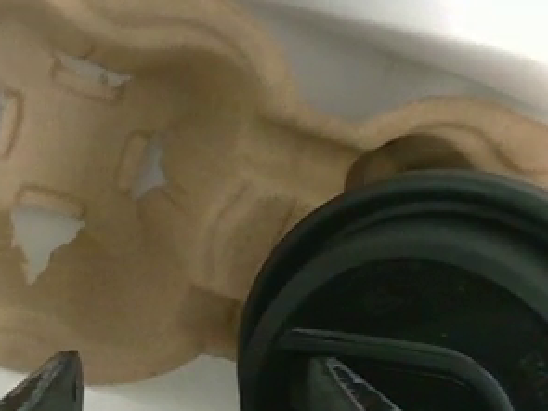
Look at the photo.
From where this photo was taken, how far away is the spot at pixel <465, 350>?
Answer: 14.0 cm
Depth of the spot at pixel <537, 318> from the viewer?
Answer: 13.3 cm
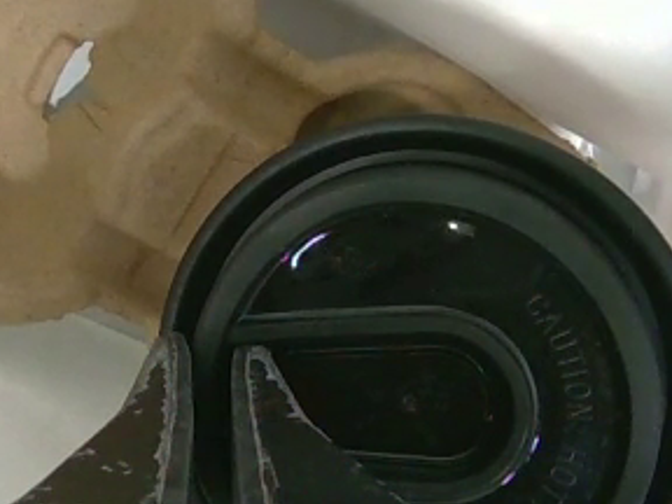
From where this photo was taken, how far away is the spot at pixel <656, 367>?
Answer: 15.3 cm
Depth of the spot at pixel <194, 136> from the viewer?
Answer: 18.0 cm
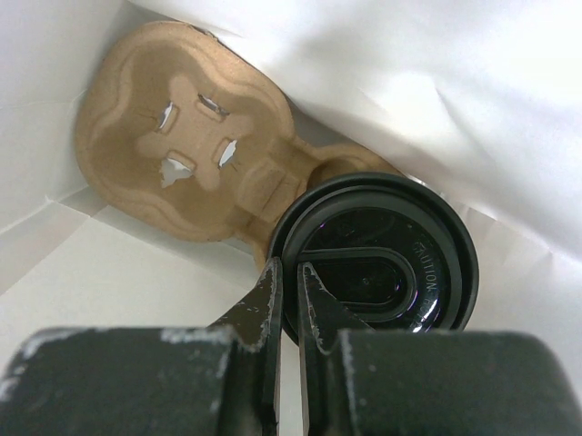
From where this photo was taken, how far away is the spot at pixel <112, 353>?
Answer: 3.3 cm
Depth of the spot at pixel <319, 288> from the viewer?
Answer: 11.0 cm
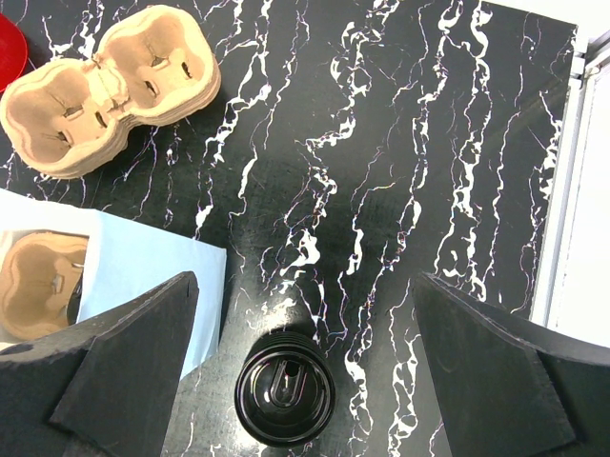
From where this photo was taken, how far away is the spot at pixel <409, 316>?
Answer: 41.2 cm
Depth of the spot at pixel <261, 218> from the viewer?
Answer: 42.3 cm
